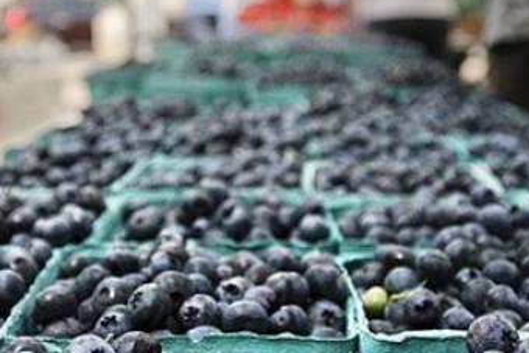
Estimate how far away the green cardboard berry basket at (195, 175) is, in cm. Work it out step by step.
Endpoints: (116, 181), (302, 175)
Physical size ≈ 11.0 cm
Apparent size = √((302 − 116)² + (181 − 175)²) = 186 px
Focal length ≈ 950 px
Depth = focal length × physical size ÷ apparent size = 950 × 11.0 ÷ 186 = 56.2 cm
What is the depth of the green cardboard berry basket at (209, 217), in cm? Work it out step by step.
Endpoints: (119, 212), (332, 223)
Physical size ≈ 10.3 cm
Apparent size = √((332 − 119)² + (223 − 212)²) = 213 px
Depth = focal length × physical size ÷ apparent size = 950 × 10.3 ÷ 213 = 45.9 cm
